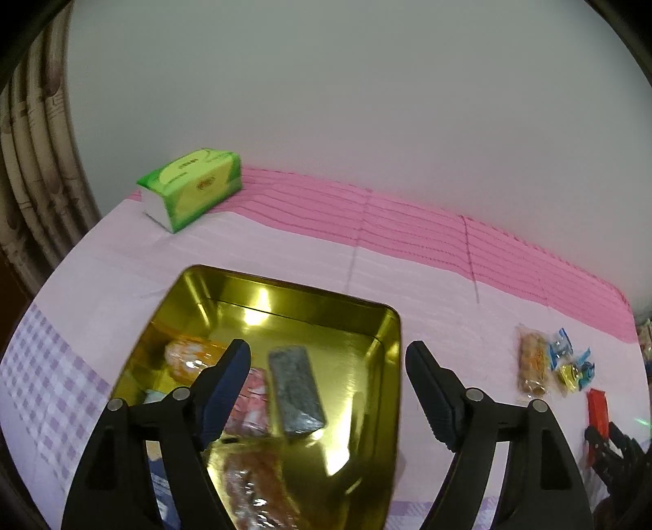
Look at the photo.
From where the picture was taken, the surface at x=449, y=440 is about 61 millimetres away.
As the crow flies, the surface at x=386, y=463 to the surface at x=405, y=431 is 66 millimetres.
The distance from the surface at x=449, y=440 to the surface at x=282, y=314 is 187 millimetres.
